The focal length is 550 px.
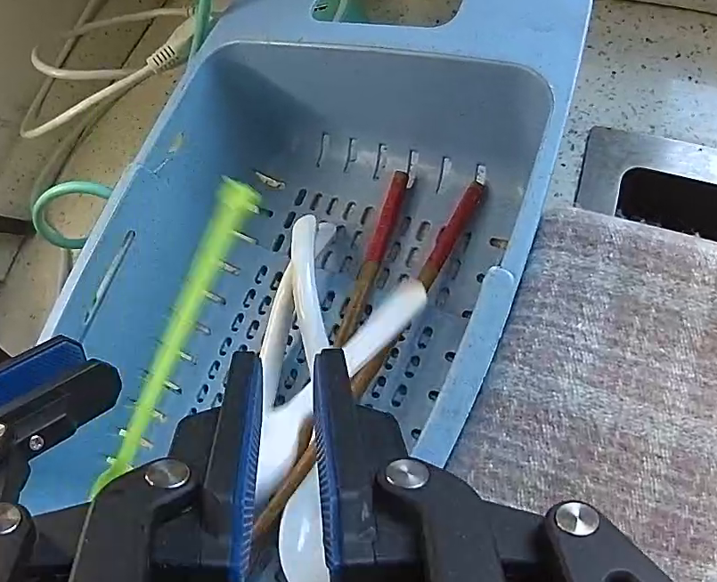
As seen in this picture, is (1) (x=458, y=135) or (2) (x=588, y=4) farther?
(1) (x=458, y=135)

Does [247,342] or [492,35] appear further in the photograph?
[247,342]

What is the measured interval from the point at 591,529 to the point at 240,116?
257mm

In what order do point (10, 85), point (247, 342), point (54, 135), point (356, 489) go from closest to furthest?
1. point (356, 489)
2. point (247, 342)
3. point (10, 85)
4. point (54, 135)

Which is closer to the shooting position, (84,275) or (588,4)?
(588,4)

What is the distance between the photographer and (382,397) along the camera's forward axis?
0.236m

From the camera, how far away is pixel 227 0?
1.248 feet

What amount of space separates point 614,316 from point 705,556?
0.099m

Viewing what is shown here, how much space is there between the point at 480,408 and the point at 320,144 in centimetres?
16.4

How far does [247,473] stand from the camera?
0.085 m

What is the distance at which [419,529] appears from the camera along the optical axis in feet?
0.241

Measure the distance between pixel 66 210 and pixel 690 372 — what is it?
409 millimetres

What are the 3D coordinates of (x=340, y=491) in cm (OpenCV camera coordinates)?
(-0.2, 3.1, 8.1)

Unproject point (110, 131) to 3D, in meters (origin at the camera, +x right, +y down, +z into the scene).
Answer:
(-0.194, -0.124, 0.388)

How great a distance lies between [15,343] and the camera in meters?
0.349

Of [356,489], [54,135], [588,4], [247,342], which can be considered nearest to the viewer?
[356,489]

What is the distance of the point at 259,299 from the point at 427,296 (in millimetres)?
86

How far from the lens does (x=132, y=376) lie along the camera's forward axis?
0.264 meters

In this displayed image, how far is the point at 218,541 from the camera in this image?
7.2 cm

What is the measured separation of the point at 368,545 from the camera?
0.238 feet

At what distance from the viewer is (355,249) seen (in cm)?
26.7

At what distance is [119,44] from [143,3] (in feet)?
0.148

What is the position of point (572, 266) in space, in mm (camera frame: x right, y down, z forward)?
(84, -8, 204)
